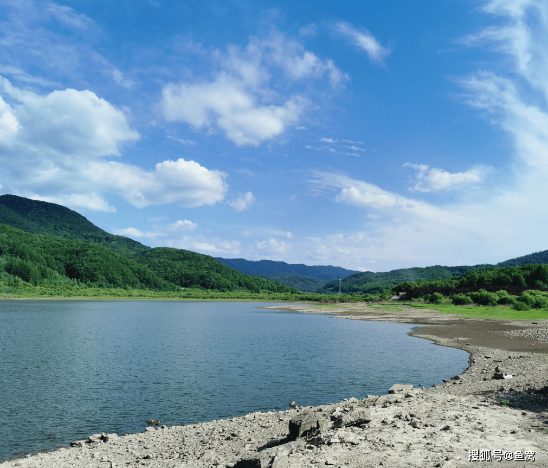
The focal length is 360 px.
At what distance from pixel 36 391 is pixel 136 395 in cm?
589

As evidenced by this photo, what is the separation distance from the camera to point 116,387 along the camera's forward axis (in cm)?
2255

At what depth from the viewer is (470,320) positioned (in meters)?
71.9

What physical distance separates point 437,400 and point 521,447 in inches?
242

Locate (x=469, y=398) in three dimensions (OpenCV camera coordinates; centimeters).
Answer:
(866, 726, 1599)

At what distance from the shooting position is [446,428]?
37.0 feet

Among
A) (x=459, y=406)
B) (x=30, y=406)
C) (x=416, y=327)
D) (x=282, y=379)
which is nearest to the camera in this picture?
(x=459, y=406)

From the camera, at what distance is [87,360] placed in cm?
3025

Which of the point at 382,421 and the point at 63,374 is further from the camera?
the point at 63,374

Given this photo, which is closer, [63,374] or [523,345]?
[63,374]

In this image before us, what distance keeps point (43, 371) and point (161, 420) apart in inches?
558

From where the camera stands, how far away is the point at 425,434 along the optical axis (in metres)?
10.8

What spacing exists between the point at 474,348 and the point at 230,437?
32.3m

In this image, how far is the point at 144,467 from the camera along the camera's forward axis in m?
11.5

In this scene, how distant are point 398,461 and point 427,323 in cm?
6907

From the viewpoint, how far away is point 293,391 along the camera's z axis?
71.7 feet

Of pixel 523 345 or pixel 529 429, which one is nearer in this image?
pixel 529 429

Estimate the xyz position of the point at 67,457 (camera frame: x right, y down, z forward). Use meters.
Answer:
(-7.24, 7.83, 12.68)

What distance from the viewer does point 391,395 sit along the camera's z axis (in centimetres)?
1720

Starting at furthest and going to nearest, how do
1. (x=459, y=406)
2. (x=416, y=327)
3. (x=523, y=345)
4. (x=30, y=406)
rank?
(x=416, y=327), (x=523, y=345), (x=30, y=406), (x=459, y=406)

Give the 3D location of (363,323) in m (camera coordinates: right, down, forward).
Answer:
(18.45, 18.45, 74.56)

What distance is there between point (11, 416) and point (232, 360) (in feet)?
55.5

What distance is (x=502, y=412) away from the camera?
1323 cm
